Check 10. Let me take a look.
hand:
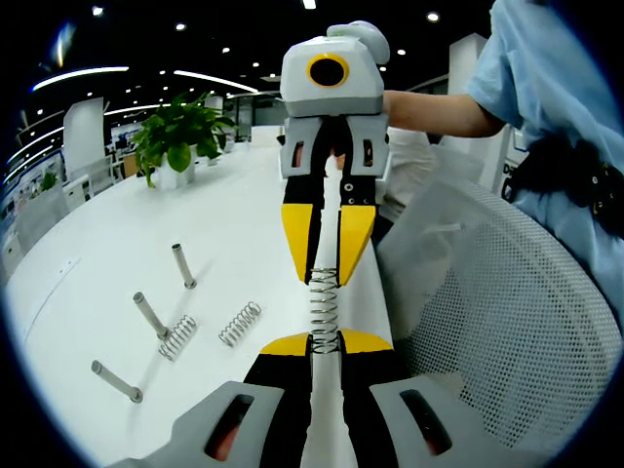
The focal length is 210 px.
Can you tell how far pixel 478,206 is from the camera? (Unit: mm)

~189 millimetres

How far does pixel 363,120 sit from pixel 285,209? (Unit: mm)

~93 millimetres

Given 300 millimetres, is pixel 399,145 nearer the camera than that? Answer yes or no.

no

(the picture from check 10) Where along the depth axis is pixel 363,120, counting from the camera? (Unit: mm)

~141 millimetres

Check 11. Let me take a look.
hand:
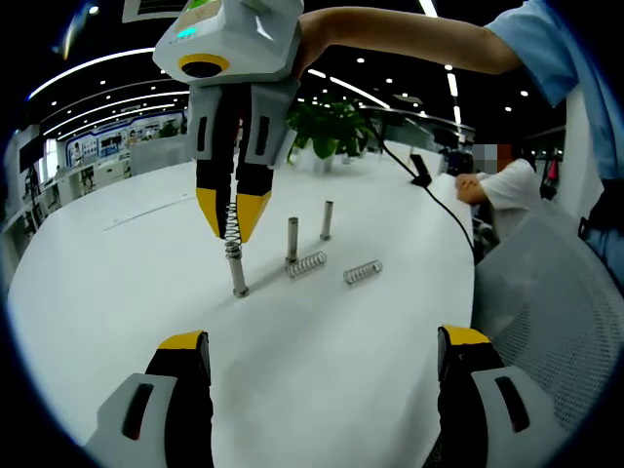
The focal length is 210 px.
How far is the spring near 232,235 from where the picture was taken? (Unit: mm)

~170 millimetres

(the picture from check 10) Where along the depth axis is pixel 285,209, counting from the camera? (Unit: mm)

~131 millimetres

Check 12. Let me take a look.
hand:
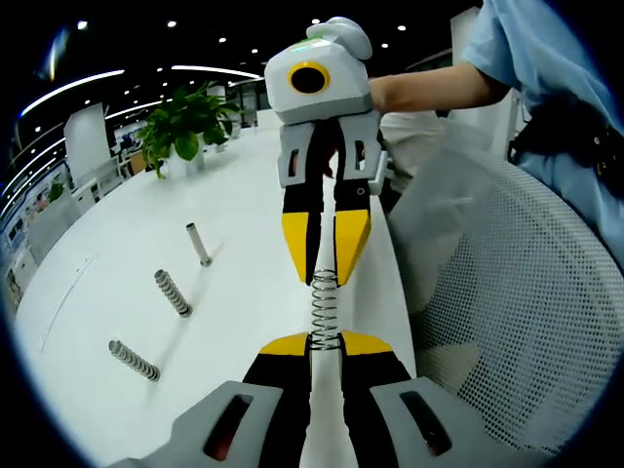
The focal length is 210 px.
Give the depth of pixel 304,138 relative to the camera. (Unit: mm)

~154 millimetres

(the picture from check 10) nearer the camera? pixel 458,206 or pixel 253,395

pixel 253,395

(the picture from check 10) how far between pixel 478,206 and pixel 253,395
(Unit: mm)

~262 millimetres

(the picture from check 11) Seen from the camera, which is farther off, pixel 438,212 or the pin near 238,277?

pixel 438,212

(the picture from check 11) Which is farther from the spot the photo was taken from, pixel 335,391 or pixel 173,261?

pixel 173,261

